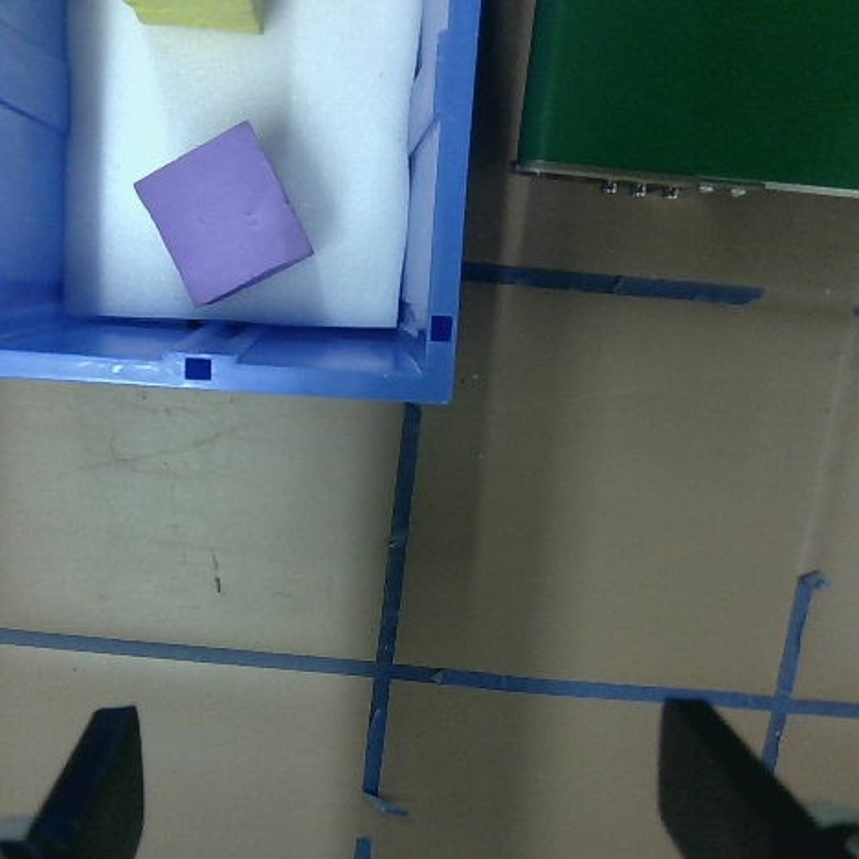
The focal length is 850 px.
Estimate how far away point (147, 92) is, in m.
0.416
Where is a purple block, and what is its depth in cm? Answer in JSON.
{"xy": [223, 215], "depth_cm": 37.1}
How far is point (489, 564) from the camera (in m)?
0.492
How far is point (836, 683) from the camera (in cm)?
50.2
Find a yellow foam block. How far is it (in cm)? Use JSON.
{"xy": [219, 6], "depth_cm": 36.7}
